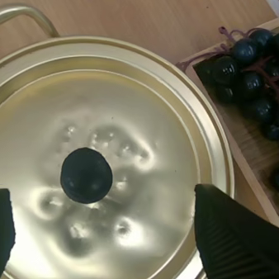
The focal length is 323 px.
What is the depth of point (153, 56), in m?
0.201
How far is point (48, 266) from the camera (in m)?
0.173
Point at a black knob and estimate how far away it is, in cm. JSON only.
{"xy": [87, 175], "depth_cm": 15.5}
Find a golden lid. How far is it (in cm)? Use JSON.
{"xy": [144, 116], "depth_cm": 19.8}
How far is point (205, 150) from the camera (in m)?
0.197
